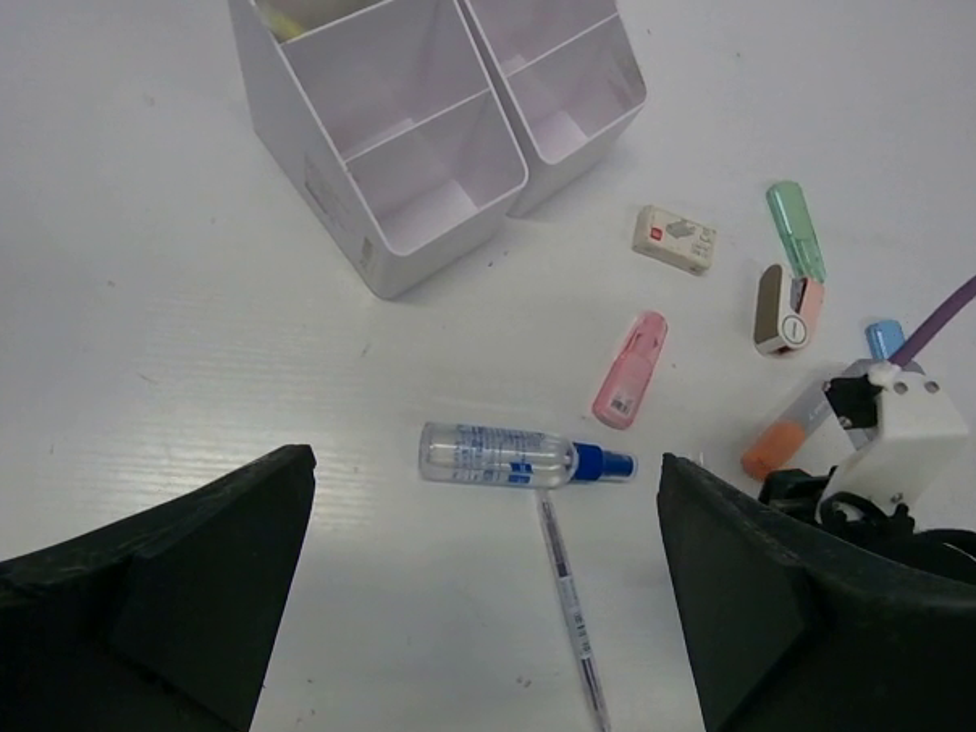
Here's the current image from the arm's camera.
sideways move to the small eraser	right: 117mm
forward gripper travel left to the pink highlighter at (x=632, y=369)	192mm
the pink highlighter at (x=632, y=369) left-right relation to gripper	right
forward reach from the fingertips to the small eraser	278mm
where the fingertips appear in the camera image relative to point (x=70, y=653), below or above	above
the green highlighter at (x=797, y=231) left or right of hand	right
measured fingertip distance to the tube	213mm
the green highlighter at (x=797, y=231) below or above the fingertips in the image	above
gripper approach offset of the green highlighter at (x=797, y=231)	318mm
